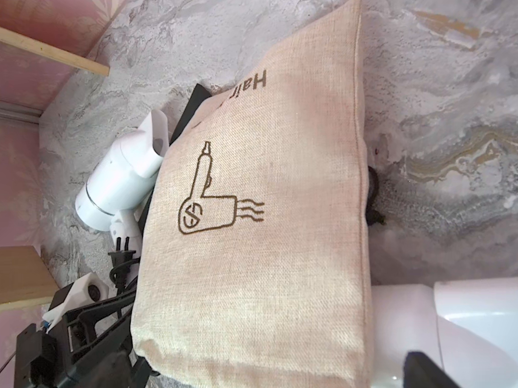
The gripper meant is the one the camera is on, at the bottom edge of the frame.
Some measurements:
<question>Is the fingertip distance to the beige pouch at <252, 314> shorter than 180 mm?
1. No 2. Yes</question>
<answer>2</answer>
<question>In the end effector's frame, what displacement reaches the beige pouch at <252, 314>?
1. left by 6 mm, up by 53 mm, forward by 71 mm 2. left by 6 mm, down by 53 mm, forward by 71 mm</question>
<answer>2</answer>
